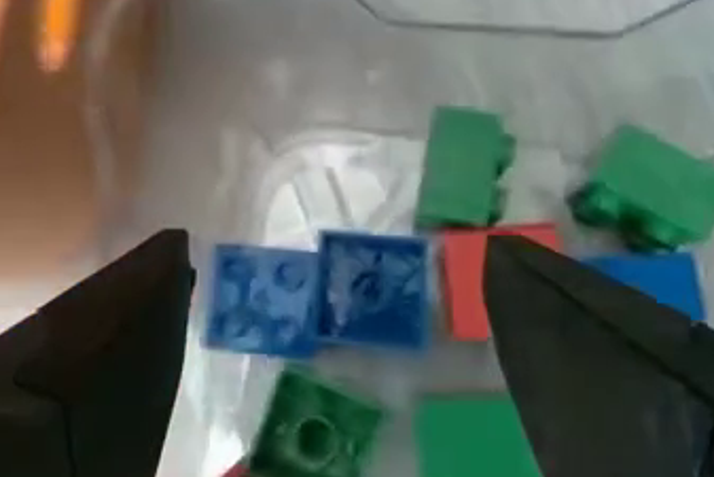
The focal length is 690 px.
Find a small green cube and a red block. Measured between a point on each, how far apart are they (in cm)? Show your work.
Small green cube: at (318, 431), depth ≈ 19.5 cm
Red block: at (465, 240), depth ≈ 19.4 cm
Gap in the image plane ≈ 6.8 cm
Depth gap = 19.5 − 19.4 = 0.1 cm
Distance = √(gap in the image plane² + depth gap²) = √(6.8² + 0.1²) = 6.8 cm
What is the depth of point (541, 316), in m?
0.09
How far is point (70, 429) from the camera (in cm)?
6.1
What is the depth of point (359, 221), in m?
0.23
